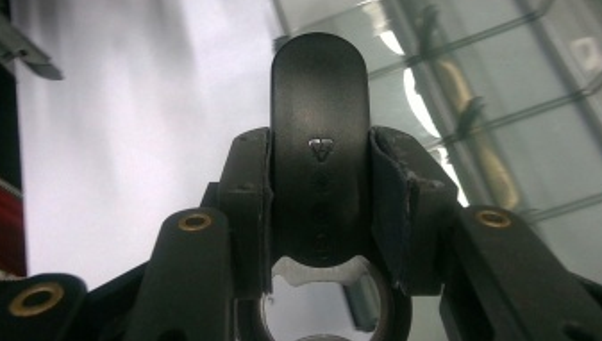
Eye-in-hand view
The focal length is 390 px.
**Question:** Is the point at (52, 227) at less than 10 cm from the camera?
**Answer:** no

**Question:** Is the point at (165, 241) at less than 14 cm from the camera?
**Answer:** yes

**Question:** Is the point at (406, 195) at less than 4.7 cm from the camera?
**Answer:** no

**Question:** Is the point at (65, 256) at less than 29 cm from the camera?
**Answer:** yes

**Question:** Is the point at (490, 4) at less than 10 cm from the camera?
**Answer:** no

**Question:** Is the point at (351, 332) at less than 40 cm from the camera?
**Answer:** yes

